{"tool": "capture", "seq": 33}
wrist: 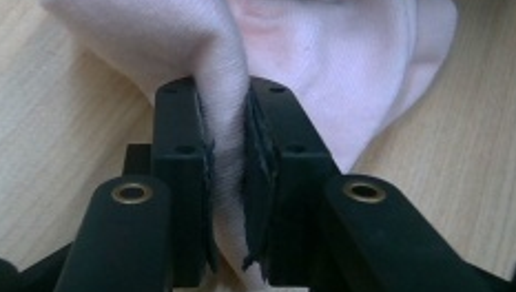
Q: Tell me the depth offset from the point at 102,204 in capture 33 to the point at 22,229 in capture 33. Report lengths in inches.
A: 1.4
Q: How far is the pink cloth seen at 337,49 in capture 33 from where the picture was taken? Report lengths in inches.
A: 4.4
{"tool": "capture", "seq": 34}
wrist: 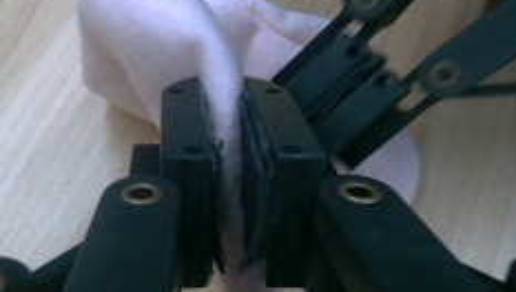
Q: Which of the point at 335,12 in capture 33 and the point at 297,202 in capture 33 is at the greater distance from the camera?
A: point at 335,12 in capture 33
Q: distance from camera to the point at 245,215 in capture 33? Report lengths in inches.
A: 3.5
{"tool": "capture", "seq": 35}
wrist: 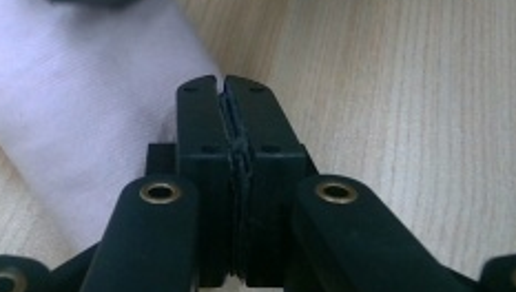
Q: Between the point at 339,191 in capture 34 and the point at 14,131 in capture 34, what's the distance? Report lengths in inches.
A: 4.7
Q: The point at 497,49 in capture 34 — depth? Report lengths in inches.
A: 3.9
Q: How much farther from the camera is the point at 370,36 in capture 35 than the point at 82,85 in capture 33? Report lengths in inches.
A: 1.0
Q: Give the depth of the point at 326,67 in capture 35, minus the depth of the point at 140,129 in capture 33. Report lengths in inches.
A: 0.8
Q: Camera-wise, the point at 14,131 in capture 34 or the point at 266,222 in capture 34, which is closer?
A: point at 266,222 in capture 34
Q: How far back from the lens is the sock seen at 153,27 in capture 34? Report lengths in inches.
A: 3.5
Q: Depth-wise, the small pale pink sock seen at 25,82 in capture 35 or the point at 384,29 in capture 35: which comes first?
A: small pale pink sock seen at 25,82 in capture 35
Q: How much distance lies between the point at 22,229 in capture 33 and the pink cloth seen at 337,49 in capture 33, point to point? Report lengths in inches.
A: 3.1
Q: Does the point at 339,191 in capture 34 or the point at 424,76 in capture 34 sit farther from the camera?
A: point at 424,76 in capture 34
